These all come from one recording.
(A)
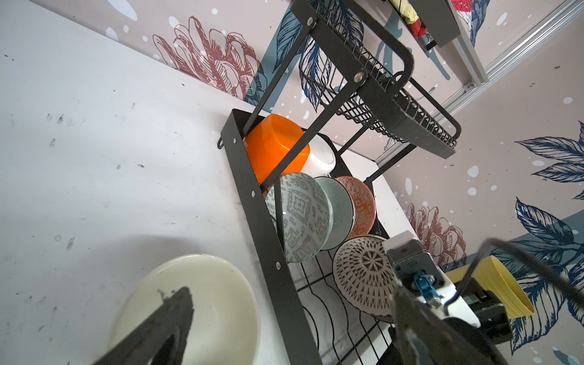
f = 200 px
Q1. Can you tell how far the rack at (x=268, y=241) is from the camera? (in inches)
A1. Approx. 10.2 inches

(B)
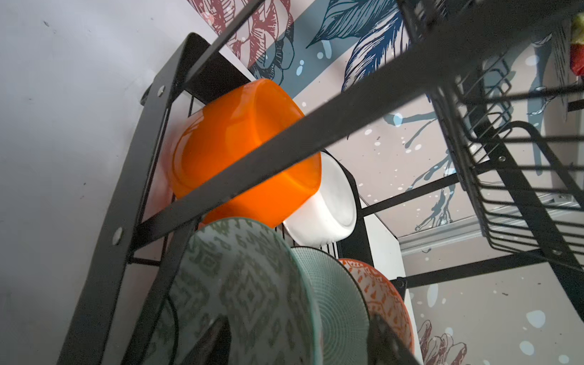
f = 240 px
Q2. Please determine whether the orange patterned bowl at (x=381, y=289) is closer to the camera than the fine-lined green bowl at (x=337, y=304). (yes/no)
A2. No

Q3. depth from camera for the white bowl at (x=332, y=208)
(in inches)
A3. Approx. 10.1 inches

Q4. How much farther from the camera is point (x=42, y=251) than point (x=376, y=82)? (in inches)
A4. Approx. 3.3 inches

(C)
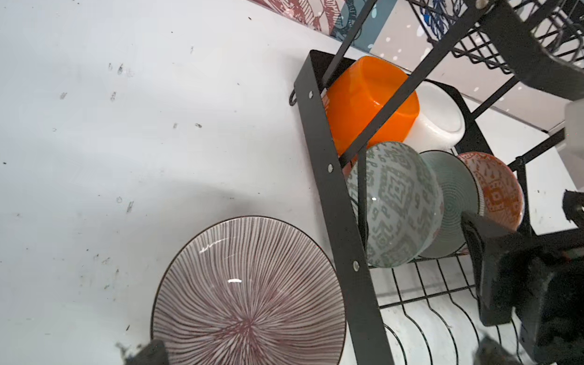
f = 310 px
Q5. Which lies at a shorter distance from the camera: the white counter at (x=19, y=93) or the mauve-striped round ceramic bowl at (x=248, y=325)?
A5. The mauve-striped round ceramic bowl

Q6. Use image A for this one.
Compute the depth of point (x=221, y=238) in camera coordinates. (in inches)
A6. Approx. 11.2 inches

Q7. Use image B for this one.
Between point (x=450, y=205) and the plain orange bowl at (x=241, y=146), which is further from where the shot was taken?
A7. Point (x=450, y=205)

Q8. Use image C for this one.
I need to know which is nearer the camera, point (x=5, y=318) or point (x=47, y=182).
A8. Point (x=5, y=318)

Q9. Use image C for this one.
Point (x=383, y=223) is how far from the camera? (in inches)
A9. Approx. 13.9 inches

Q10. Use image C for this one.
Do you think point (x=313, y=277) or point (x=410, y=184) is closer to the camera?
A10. Point (x=313, y=277)

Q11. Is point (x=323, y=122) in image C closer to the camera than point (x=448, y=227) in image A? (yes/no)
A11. Yes

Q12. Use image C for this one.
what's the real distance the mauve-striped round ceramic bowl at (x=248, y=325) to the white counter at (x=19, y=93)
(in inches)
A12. Approx. 11.1 inches

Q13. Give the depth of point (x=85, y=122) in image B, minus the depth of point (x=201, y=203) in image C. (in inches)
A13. -5.6 inches

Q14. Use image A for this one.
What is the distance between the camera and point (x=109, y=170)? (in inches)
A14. Approx. 9.8 inches

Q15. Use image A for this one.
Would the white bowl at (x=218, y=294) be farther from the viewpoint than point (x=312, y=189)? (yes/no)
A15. No

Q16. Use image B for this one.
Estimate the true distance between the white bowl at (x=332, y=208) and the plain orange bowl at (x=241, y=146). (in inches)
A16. Approx. 5.4 inches

